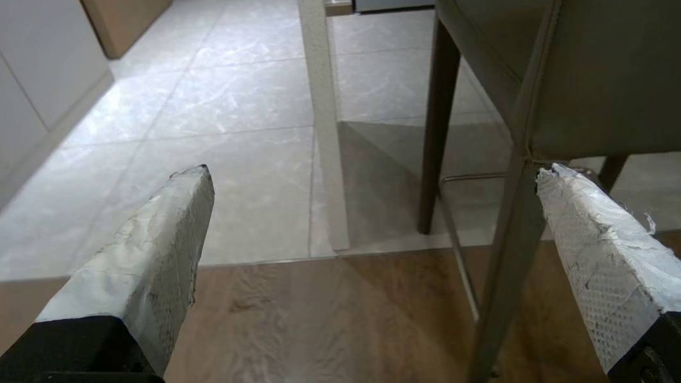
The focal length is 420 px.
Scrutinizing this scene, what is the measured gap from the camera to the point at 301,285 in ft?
2.986

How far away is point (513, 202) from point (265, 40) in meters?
1.868

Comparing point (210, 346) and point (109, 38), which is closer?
point (210, 346)

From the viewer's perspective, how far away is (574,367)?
0.730 metres

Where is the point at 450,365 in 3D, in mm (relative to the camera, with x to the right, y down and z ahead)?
(199, 315, 752)

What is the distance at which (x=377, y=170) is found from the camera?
3.910 ft

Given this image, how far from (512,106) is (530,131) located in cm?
4.5

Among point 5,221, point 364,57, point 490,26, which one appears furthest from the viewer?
point 364,57

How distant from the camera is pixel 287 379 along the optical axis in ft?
2.465

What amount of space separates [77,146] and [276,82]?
74.2 centimetres

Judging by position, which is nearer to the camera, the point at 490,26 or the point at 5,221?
the point at 490,26

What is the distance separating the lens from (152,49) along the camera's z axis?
2074 millimetres

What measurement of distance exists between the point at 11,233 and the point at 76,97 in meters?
0.621

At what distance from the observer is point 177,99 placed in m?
1.634

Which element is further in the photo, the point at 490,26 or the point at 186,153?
the point at 186,153

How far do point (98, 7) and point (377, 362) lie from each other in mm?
1933

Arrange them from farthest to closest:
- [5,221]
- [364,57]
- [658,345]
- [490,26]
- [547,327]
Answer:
[364,57]
[5,221]
[547,327]
[490,26]
[658,345]

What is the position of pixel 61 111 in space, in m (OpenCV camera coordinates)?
(-0.958, -0.275, 1.434)

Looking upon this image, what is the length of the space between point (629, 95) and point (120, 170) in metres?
1.313

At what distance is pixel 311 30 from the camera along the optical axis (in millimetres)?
659

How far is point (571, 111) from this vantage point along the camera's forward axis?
0.328 m

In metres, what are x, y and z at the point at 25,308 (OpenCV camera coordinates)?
(-0.700, 0.260, 0.917)

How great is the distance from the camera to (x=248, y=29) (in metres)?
2.171
